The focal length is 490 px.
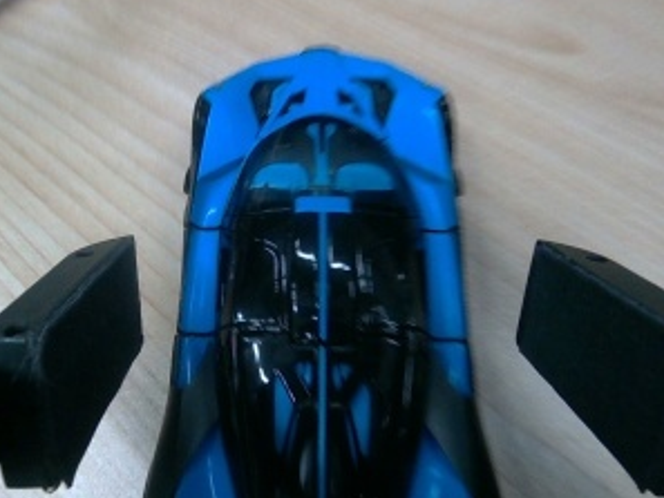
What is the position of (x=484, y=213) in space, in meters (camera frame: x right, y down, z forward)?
(0.043, -0.010, 0.145)

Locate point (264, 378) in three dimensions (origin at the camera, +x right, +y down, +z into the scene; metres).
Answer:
(-0.011, 0.022, 0.082)

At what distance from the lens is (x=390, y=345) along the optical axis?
8.5 centimetres

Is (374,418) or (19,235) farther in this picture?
(19,235)

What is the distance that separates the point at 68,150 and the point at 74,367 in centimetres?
10.6

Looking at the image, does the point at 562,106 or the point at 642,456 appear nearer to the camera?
the point at 642,456

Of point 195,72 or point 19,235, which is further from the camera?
point 195,72

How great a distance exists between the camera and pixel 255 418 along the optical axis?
3.14 inches

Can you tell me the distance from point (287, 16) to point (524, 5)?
84 millimetres

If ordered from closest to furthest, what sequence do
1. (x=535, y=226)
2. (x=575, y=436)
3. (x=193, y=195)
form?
1. (x=193, y=195)
2. (x=575, y=436)
3. (x=535, y=226)

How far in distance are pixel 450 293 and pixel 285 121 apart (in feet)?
0.157

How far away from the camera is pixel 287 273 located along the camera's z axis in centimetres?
8.8

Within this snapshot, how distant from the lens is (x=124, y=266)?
0.080 meters

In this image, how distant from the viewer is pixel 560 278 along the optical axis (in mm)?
84

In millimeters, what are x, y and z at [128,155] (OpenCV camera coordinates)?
(-64, -30, 147)

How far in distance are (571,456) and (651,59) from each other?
0.132m

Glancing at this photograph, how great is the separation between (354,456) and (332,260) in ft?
0.108

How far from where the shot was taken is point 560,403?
125mm

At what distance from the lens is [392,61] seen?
0.166 meters

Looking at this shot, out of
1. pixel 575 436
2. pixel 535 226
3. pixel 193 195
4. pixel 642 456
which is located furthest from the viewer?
pixel 535 226

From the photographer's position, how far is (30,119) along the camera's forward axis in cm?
15.1

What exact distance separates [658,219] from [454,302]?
0.294 ft

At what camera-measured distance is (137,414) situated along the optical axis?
0.117m
